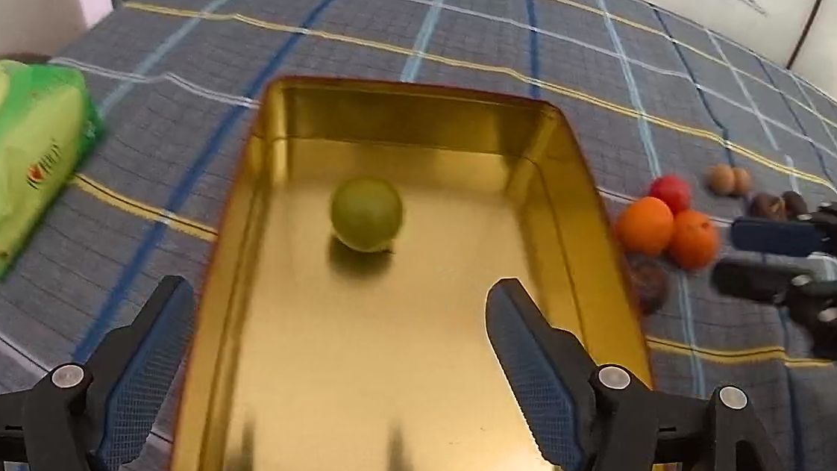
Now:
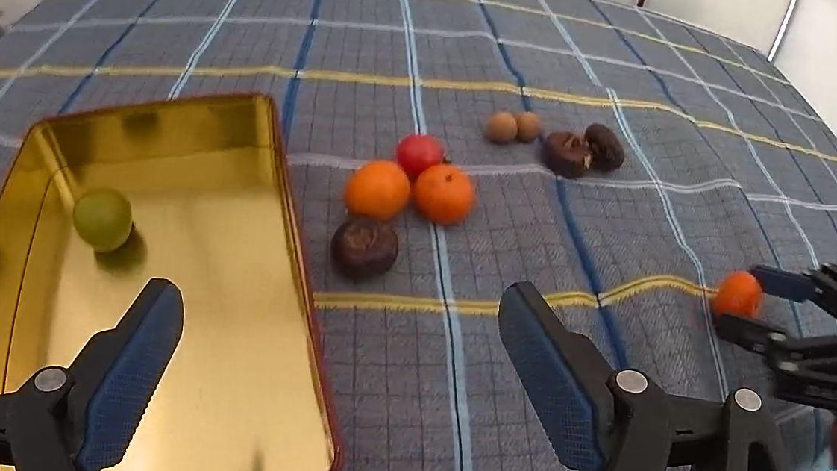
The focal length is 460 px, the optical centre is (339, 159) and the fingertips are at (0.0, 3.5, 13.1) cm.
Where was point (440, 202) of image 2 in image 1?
[695, 247]
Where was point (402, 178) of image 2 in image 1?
[670, 218]
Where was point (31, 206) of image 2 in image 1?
[253, 180]
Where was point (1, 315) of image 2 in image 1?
[223, 315]
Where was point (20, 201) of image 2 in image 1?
[250, 172]
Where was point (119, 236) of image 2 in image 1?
[386, 237]
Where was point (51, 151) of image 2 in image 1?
[284, 116]
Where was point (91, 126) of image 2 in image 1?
[345, 96]
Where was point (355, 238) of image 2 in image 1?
[637, 274]
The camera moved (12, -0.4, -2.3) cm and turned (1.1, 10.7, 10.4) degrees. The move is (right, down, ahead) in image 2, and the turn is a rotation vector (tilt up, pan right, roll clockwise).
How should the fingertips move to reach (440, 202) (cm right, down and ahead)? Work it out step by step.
Match in image 1: (695, 247)
Lens distortion: too large to triangulate
Depth by eye ≈ 27.4 cm
Right of the camera ≈ 6.2 cm
Down from the camera ≈ 2.6 cm
From the fingertips = (right, down, depth) - fingertips = (6.2, 2.6, 27.4) - (0.0, 3.5, 13.1) = (6.2, -0.9, 14.3) cm
Is that point where the fingertips would close? no
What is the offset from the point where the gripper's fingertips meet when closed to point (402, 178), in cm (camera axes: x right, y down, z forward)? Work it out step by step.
Match in image 1: (670, 218)
Lens distortion: too large to triangulate
Depth by eye ≈ 27.7 cm
Right of the camera = (x - centre x) × depth / focal length = (402 - 339) × 27.7 / 460 = 3.8 cm
Down from the camera = (y - centre y) × depth / focal length = (178 - 159) × 27.7 / 460 = 1.1 cm
From the fingertips = (right, down, depth) - fingertips = (3.8, 1.1, 27.7) - (0.0, 3.5, 13.1) = (3.8, -2.4, 14.6) cm
Is that point where the fingertips would close? no
